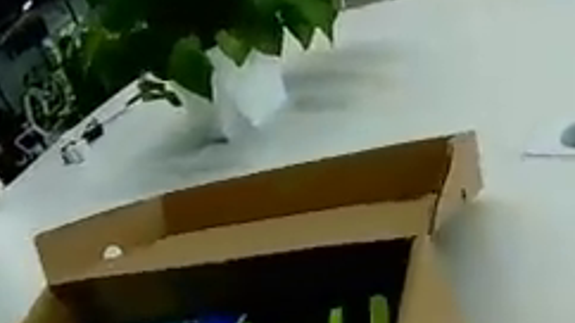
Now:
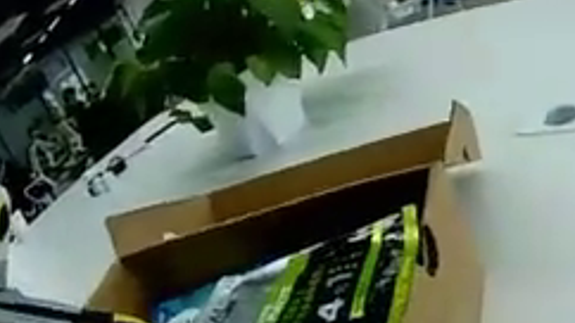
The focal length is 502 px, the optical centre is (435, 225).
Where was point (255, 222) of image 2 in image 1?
[195, 270]
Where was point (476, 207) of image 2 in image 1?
[476, 243]
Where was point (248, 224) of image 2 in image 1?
[186, 272]
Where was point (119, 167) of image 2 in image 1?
[95, 133]
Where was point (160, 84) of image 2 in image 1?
[125, 56]
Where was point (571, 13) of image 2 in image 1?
out of view
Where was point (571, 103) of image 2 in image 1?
out of view
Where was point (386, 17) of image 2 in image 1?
out of view
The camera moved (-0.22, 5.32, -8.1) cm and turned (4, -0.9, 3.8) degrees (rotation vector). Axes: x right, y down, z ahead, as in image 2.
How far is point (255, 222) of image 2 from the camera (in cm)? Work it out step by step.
In image 1: (195, 270)
Lens distortion: too large to triangulate
Depth ≈ 32.8 cm
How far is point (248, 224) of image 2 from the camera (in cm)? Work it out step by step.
In image 1: (186, 272)
Lens distortion: too large to triangulate
Depth ≈ 33.0 cm
